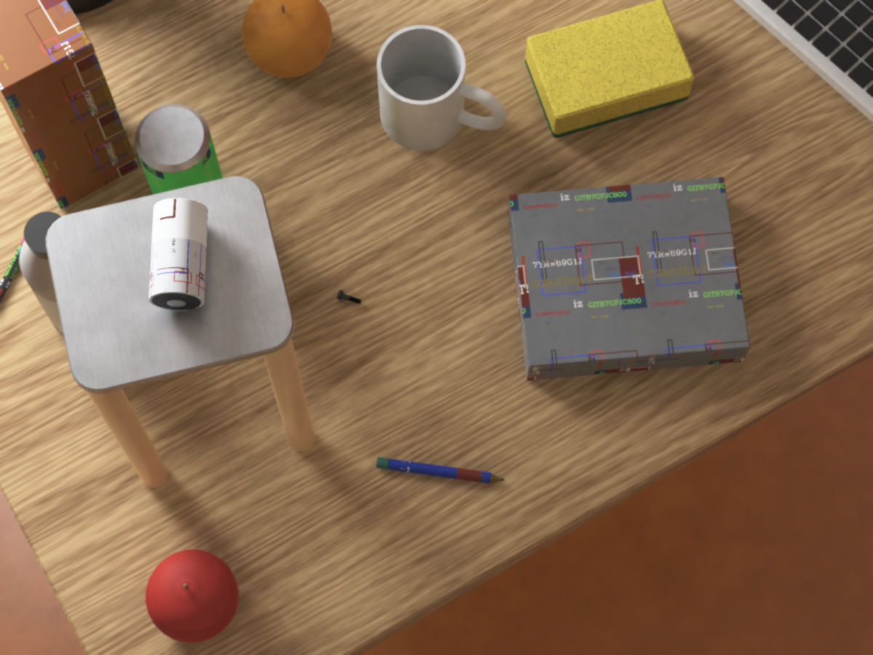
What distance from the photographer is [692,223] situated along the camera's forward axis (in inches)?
53.43

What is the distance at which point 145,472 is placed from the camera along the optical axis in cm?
128.6

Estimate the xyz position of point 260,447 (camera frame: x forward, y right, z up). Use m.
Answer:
(1.336, -0.129, -0.089)

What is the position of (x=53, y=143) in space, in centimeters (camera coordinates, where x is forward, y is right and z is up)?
(130.4, -27.5, 13.2)

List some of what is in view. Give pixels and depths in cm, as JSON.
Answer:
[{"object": "bolt", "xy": [348, 297], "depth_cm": 136.9}, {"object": "pen", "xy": [437, 470], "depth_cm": 132.2}]

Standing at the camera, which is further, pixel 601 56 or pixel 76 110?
pixel 601 56

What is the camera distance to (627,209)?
4.464 feet

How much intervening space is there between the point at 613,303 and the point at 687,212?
92mm

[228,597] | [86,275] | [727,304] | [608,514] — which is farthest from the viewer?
[608,514]

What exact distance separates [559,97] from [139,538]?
0.457m

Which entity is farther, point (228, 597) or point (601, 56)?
point (601, 56)

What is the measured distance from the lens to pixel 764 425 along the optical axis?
2.317m

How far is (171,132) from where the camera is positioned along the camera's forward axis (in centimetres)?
127.2

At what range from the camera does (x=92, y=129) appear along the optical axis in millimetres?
1317

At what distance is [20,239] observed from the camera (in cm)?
139.0

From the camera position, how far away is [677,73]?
1.394 meters

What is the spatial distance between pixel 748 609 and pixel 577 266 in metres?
1.016

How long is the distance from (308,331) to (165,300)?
0.922ft
